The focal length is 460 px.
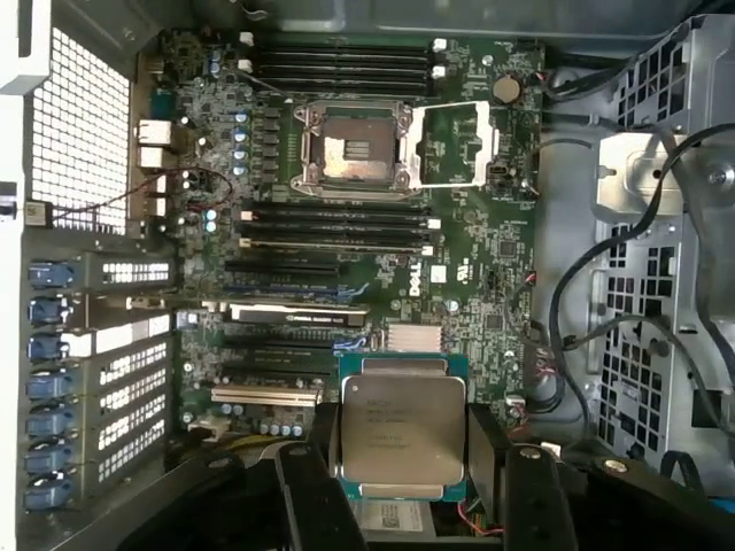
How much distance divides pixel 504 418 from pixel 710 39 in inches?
11.44

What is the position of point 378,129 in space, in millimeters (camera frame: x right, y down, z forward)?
(8, -119, 356)

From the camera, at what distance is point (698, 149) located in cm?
27.4

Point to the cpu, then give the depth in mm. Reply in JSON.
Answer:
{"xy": [403, 428], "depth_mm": 157}

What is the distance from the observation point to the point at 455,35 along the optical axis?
35.3 centimetres

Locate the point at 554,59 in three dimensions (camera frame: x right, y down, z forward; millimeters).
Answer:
(153, -183, 370)

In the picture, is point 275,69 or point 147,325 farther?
point 275,69

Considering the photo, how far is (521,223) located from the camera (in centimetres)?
36.1

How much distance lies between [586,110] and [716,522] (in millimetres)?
364

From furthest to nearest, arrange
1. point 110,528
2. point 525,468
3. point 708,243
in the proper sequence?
point 708,243 → point 525,468 → point 110,528

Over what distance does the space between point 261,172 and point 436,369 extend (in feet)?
0.82

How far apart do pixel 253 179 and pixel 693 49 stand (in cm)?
31.0

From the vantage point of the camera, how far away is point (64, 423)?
0.820 ft

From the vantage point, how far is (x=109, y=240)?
1.001 ft

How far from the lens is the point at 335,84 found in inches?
13.99

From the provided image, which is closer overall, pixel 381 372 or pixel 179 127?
pixel 381 372

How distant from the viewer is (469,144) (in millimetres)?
359

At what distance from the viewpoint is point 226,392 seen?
0.35 m
